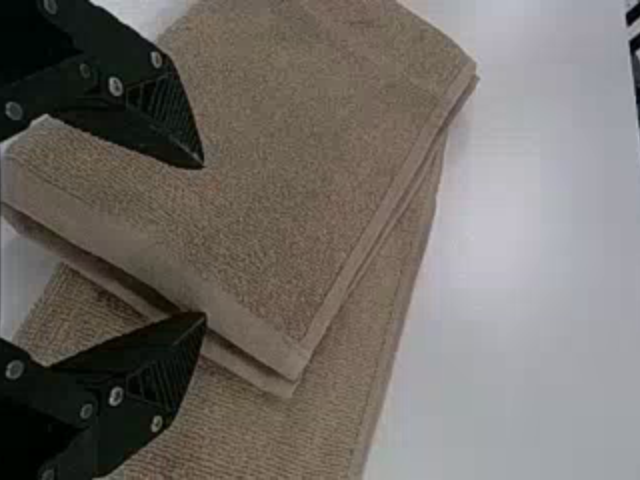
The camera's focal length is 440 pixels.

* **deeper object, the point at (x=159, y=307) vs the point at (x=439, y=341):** point at (x=439, y=341)
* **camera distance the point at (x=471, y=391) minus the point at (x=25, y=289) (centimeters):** 5.4
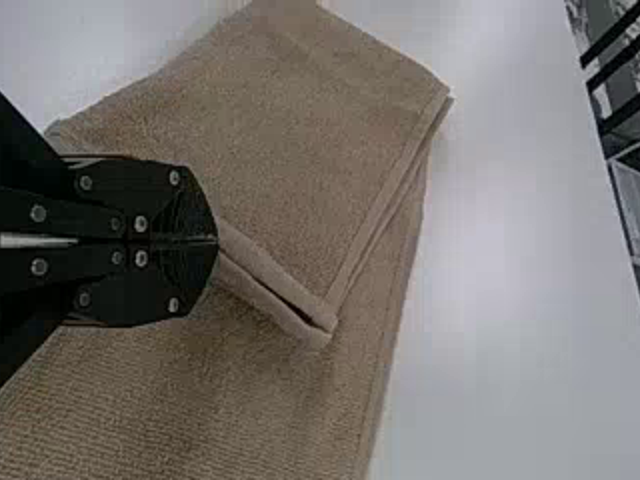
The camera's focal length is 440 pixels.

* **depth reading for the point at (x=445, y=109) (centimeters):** 33.3
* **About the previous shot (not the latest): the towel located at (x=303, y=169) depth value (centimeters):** 24.9
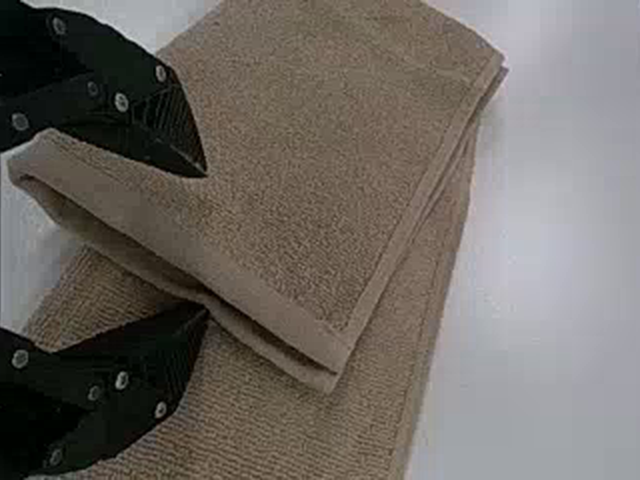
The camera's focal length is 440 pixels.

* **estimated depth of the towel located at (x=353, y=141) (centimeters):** 24.3
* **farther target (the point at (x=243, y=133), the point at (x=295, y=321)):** point at (x=243, y=133)
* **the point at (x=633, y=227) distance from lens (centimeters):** 31.3
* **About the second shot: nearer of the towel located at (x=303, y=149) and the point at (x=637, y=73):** towel located at (x=303, y=149)
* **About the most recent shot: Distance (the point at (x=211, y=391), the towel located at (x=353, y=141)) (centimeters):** 14.6
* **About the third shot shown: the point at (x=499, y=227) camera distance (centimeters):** 27.4
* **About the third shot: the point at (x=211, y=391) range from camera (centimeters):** 18.8
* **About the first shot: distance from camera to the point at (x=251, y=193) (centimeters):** 23.5
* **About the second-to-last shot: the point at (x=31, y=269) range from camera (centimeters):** 11.9
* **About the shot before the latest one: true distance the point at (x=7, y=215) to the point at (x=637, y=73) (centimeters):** 342.6
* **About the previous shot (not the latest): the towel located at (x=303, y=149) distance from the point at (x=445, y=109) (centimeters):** 12.8
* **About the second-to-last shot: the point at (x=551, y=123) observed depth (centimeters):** 44.1
